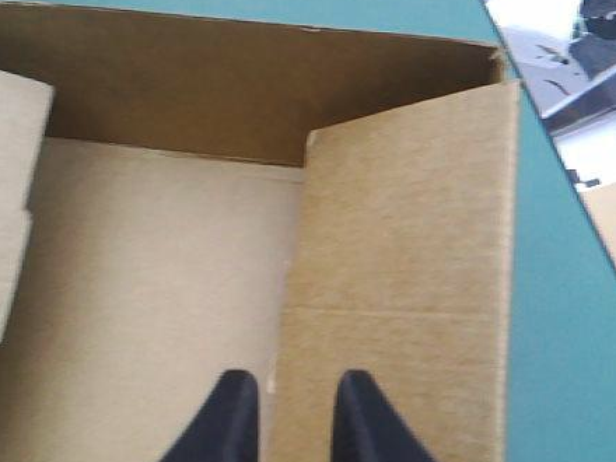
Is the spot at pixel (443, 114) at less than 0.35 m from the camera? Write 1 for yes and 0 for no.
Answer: 1
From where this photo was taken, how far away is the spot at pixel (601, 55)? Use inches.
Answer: 23.1 in
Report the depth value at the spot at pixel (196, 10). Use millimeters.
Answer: 406 mm
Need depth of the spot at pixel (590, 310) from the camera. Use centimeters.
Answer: 33.4 cm
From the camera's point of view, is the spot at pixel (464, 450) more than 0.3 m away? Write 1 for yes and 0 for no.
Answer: 0
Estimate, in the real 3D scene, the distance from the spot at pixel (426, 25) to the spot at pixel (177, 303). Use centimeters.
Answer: 20.5 cm
